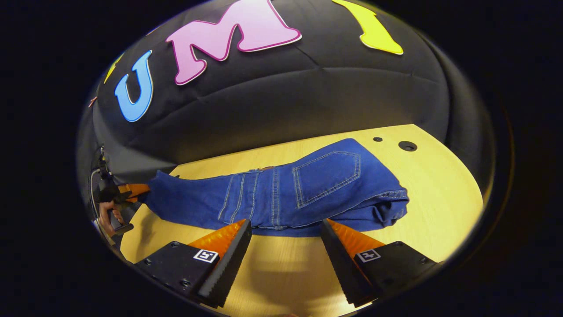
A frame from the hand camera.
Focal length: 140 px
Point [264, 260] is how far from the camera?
~15.4 cm.
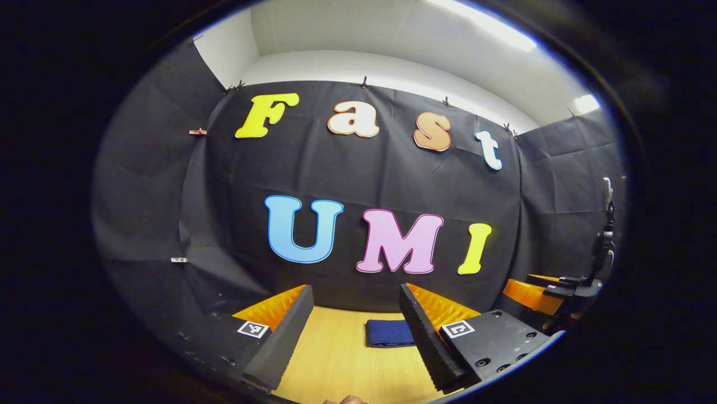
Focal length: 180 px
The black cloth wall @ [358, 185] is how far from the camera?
~73.1 cm.
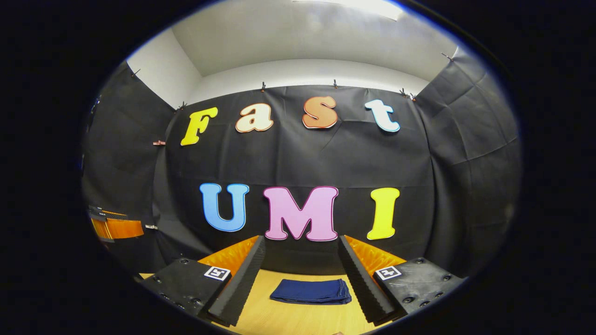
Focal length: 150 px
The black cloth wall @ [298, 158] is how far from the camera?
~69.4 cm.
